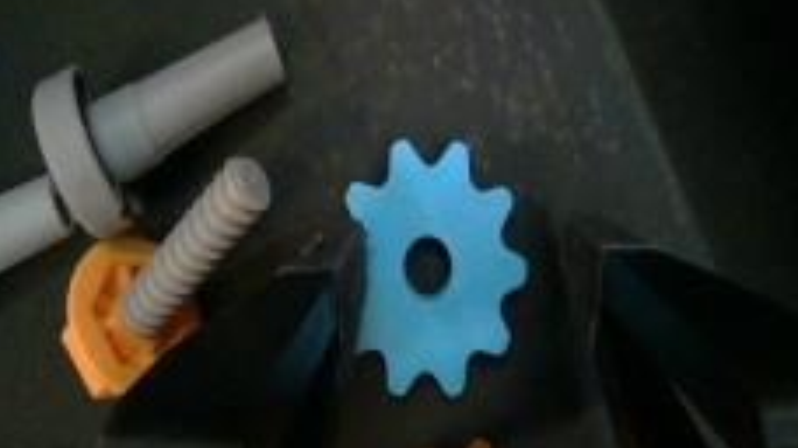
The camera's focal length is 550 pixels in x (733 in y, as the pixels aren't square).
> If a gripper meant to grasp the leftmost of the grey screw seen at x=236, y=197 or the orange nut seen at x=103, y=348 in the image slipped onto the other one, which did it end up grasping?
The grey screw.
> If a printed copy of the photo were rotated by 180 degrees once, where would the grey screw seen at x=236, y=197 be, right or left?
Right.
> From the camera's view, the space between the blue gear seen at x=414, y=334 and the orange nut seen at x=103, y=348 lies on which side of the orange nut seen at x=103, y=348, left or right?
Right.
